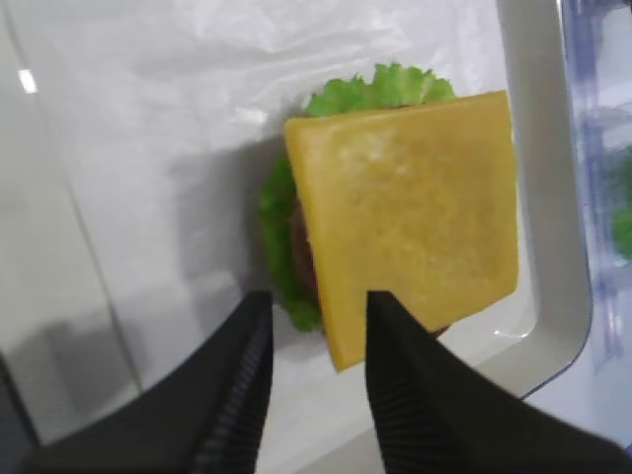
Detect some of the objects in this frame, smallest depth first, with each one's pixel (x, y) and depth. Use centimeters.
brown burger patty: [302, 256]; 16.1 cm
white tray: [142, 141]; 16.7 cm
yellow cheese slice: [418, 203]; 16.9 cm
green lettuce: [394, 85]; 18.4 cm

